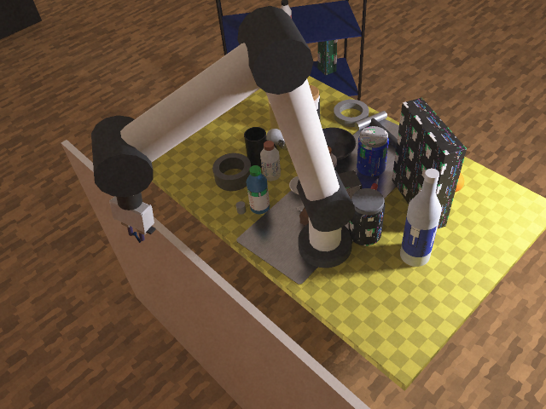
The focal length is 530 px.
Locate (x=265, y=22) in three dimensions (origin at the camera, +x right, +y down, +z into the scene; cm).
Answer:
(-1.2, -31.2, 91.6)

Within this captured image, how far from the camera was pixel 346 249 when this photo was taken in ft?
4.512

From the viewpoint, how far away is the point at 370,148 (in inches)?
59.26

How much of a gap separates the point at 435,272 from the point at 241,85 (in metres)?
0.732

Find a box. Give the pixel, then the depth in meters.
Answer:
(425,152), 1.319 meters

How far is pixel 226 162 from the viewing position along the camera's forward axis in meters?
1.630

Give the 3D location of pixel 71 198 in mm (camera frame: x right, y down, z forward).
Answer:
(-1008, -28, 2668)

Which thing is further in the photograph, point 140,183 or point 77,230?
point 77,230

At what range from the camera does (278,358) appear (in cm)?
120.5

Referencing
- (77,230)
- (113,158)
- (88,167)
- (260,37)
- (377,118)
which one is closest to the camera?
(260,37)

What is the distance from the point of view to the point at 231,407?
1.912 meters

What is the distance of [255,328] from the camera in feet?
3.951

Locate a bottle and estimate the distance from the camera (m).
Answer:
(421, 222), 1.242 m

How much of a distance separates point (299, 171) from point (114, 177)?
39.1 centimetres

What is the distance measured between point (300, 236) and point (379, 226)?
0.206 metres

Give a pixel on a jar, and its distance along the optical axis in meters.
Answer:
(367, 216), 1.329 meters

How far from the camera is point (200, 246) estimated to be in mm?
2409

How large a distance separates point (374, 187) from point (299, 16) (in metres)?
1.246

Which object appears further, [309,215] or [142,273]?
[142,273]

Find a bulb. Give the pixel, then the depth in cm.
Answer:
(276, 138), 167.5 cm

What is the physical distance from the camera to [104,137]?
1.000m
